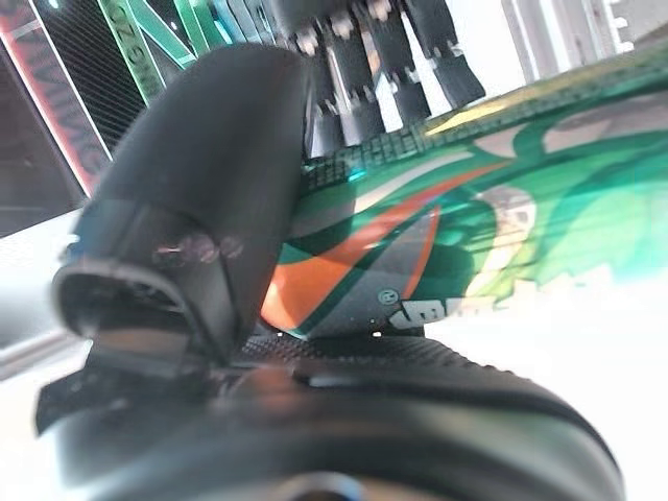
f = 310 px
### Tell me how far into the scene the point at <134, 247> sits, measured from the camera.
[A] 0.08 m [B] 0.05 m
[B]

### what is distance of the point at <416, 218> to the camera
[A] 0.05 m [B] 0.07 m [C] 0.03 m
[B]

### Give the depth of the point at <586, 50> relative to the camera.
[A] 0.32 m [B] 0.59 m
[A]

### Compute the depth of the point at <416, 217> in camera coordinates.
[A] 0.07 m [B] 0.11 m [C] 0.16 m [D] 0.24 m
[A]

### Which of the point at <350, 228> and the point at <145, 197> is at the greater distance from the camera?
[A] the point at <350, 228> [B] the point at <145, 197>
[A]

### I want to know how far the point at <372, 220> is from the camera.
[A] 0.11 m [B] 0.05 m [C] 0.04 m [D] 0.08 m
[D]

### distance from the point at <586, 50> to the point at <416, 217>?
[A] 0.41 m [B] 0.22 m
[A]

